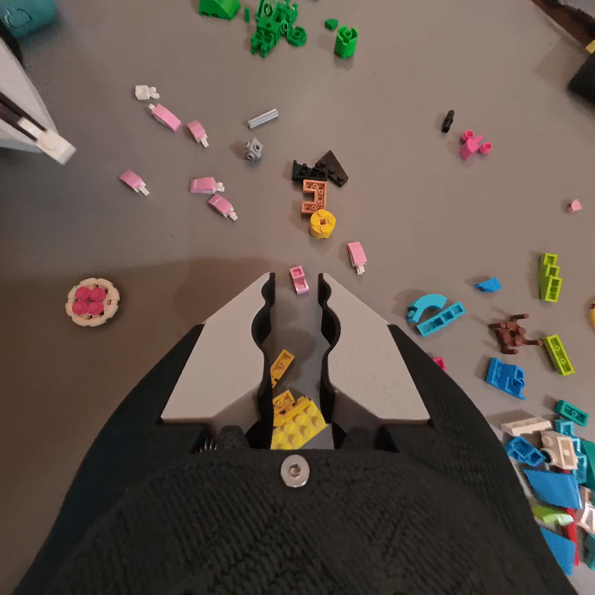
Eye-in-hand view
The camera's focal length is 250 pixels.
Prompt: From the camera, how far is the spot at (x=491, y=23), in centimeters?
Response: 20.8 cm

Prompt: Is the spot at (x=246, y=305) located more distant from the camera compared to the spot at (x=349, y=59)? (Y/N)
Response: N

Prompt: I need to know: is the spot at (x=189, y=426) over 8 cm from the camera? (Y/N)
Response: N

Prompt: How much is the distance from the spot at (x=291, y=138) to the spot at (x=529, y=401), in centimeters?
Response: 23.3 cm

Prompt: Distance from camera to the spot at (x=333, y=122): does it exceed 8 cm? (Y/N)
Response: Y

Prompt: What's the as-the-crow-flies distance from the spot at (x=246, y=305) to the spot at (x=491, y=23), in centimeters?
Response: 31.3 cm

